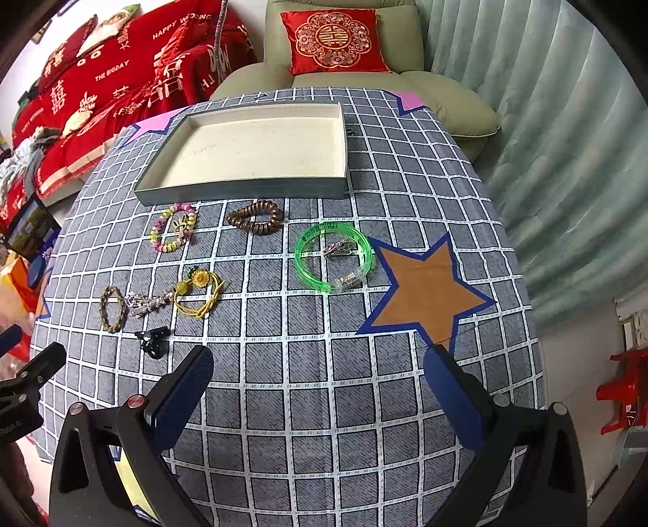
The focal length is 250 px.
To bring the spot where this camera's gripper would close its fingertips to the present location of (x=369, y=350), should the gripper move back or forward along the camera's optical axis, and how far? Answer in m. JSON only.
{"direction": "forward", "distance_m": 0.086}

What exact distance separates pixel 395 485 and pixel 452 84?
3.825 ft

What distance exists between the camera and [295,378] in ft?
0.67

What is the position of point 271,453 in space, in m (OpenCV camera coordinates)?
(-0.040, 0.152, 0.175)

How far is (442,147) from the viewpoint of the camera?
34.8 centimetres

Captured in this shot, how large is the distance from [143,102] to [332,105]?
94.9cm

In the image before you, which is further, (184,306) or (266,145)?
(266,145)

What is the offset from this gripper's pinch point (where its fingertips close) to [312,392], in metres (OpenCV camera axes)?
(-0.005, 0.063, 0.070)

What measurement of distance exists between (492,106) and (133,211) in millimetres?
1146

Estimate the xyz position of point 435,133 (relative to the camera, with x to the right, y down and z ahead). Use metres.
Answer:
(0.218, -0.264, 0.367)

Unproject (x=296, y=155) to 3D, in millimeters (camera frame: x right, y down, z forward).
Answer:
(-30, -173, 324)

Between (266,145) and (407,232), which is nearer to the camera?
(407,232)

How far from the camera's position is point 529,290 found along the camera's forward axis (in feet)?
1.93

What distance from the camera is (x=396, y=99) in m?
0.43

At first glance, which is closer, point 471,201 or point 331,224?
point 331,224

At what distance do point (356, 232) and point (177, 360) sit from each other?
228 mm

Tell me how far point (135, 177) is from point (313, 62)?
2.736 feet

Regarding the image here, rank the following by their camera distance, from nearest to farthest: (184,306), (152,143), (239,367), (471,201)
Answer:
(239,367)
(184,306)
(471,201)
(152,143)

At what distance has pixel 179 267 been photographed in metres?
0.25

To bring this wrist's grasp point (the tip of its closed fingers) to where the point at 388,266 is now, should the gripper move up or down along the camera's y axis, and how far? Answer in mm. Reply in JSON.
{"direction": "up", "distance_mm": 47}

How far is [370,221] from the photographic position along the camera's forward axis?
27.6 centimetres

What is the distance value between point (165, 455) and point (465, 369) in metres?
0.31

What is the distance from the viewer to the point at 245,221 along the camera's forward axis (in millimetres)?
258

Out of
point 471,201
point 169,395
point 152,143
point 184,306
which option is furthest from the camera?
point 152,143

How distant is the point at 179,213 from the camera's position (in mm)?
286

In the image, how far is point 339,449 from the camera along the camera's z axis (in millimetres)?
177

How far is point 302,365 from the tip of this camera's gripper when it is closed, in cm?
9.2
